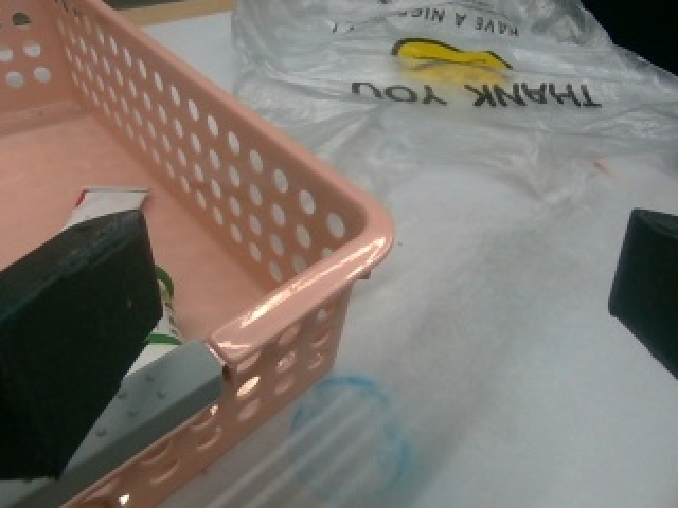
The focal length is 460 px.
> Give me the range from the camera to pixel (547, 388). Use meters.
Close to 0.196 meters.
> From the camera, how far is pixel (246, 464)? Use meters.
Approximately 0.165 meters.
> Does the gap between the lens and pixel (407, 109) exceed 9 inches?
yes
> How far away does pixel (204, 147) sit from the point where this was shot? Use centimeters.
Somewhere near 20.3 centimeters.
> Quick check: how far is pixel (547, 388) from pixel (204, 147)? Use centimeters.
Estimated: 18.3 centimeters.
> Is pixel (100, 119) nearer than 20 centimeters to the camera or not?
no
